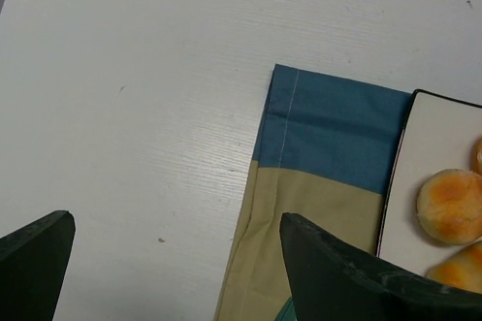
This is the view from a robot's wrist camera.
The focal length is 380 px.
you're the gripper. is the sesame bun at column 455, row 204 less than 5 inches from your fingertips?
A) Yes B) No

B

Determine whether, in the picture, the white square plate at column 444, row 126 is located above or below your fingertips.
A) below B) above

B

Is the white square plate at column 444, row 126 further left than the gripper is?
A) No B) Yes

A

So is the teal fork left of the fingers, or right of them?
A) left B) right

B

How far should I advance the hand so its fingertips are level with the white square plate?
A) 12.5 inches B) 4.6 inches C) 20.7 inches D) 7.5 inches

D

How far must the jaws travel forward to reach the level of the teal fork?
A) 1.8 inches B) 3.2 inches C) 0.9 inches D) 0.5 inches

A

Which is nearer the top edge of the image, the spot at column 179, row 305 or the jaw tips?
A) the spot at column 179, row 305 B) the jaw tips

B

